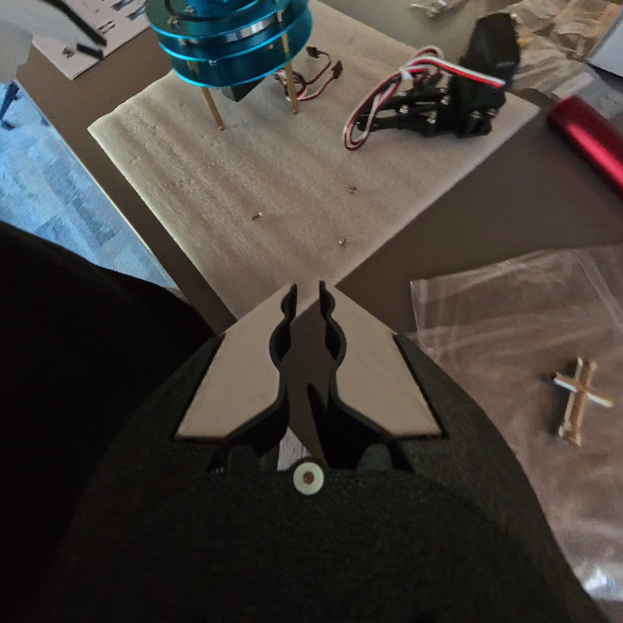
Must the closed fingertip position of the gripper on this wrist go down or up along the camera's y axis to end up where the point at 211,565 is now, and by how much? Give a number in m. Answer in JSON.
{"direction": "down", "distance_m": 0.055}

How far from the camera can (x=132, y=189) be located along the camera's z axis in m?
0.241

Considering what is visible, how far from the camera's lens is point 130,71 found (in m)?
0.303

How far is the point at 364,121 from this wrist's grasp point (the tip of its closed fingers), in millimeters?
157

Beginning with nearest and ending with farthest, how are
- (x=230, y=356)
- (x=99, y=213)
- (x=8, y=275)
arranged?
(x=230, y=356)
(x=8, y=275)
(x=99, y=213)

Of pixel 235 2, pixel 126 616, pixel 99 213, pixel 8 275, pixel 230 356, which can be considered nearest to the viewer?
pixel 126 616

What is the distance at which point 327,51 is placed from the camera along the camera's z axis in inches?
10.24

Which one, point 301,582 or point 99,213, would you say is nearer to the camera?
point 301,582

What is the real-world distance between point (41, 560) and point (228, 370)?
121 millimetres

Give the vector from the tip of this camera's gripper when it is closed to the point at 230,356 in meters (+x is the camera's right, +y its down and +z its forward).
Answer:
(-0.026, 0.030, -0.067)

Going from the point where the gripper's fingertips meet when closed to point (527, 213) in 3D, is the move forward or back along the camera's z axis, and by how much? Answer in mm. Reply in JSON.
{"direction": "forward", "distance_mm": 29}

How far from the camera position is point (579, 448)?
0.135m

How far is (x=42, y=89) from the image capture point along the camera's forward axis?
0.316 metres

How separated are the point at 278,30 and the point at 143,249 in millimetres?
1751

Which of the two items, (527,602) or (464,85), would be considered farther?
(464,85)

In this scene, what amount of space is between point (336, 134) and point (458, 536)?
0.860 ft

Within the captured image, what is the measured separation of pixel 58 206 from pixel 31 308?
2449 mm

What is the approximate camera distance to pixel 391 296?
17.5cm

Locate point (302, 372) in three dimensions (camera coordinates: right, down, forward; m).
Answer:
(-0.006, 0.039, 0.167)

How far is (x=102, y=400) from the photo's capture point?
0.492 ft

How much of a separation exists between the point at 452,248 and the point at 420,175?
0.065 metres

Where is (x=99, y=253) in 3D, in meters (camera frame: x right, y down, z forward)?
(-1.333, -0.364, 1.640)

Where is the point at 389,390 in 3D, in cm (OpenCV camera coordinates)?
(2.2, 2.2, 7.4)

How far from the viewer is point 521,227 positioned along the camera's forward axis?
0.585 feet

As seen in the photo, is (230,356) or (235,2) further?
(235,2)

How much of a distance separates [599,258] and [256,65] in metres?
0.265

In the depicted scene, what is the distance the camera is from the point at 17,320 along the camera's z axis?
132mm
